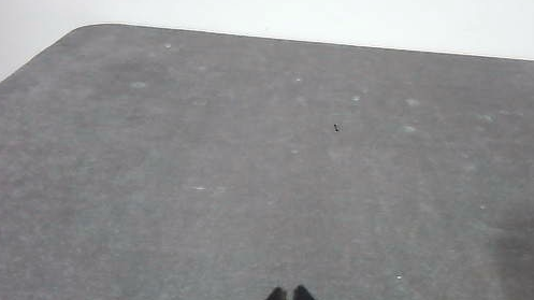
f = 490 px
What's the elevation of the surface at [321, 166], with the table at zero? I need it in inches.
roughly 0.0 inches
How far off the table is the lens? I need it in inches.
roughly 8.1 inches
